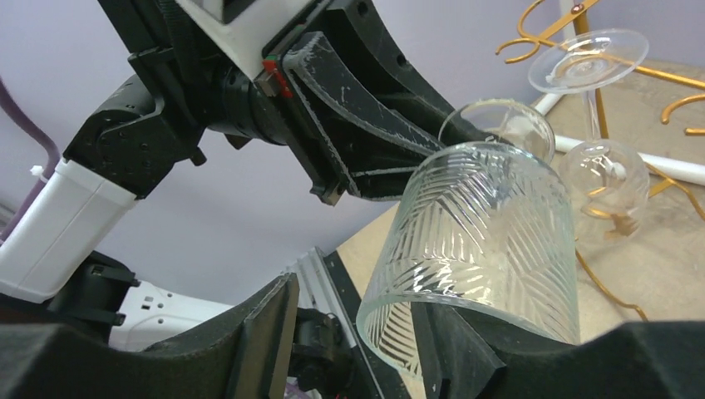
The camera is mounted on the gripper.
the gold rack near [576, 17] forward separation from the fingertips along the tool axis: 22.9 centimetres
the gold rack near [576, 17] offset left or right of the gripper: Right 18.0 centimetres
